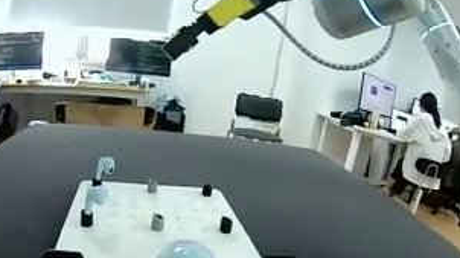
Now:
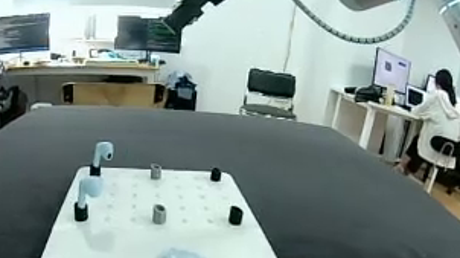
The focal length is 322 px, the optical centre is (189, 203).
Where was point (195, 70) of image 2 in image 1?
[184, 94]
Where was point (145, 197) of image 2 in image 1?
[144, 208]
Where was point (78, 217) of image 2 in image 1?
[84, 223]
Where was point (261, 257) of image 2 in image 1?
out of view
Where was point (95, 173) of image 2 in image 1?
[98, 185]
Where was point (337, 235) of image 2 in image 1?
[319, 244]
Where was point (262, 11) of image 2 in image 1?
[251, 38]
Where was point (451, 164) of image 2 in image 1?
[436, 185]
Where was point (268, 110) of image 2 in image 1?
[256, 134]
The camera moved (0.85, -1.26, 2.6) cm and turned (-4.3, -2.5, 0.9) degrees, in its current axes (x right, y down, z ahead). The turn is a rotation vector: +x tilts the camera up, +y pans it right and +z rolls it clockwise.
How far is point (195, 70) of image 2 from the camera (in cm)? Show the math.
Same point in image 1: (184, 94)
Lens distortion: too large to triangulate
Estimated depth ≈ 265.8 cm
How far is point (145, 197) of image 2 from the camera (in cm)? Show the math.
Same point in image 1: (144, 208)
Lens distortion: small
Without the rotation = (144, 208) rotated by (4.3, 2.5, -0.9) degrees = (158, 184)
Disparity in x = 158 − 145 = 13 px
Pixels from centre = 158 − 189 = -31 px
Depth = (focal length × move right − pixels from centre × move ahead) / disparity = (322 × 0.85 − (-31) × 2.6) / 13 = (273.7 − (-80.6)) / 13 = 354.3 / 13 = 27.3 cm
